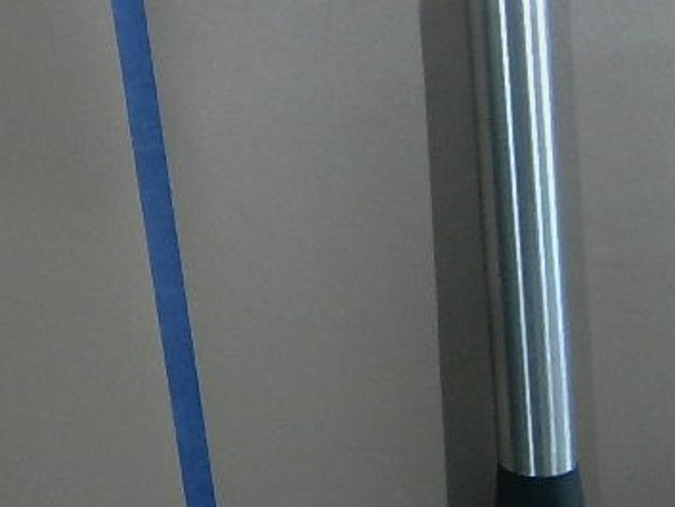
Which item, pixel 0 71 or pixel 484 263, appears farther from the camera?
pixel 484 263

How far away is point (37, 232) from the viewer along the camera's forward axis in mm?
271

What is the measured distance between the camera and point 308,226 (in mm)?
286

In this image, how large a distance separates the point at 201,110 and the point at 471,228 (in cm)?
9.5

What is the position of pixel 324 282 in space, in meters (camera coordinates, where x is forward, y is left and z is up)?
(0.290, 0.004, -0.009)

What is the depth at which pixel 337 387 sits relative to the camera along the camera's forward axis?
0.30m

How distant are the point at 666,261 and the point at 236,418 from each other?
0.500 feet

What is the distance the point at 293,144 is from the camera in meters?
0.28

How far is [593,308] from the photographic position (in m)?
0.31

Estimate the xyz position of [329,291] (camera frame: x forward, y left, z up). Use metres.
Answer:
(0.291, 0.003, -0.012)

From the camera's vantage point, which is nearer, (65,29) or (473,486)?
(65,29)

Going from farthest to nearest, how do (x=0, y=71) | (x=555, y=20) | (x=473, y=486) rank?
(x=473, y=486)
(x=555, y=20)
(x=0, y=71)

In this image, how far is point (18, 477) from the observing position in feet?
0.94

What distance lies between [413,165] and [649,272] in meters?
0.09

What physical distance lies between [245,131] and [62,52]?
0.06 m

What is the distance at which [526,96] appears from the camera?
0.27 m

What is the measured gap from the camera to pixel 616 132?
0.974 feet

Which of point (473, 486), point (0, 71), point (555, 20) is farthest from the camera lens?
point (473, 486)

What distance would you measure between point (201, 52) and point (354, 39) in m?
0.05

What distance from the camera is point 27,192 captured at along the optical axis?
0.880 ft

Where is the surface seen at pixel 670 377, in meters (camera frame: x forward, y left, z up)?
(0.318, -0.113, -0.042)

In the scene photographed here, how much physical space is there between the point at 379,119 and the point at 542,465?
4.74 inches
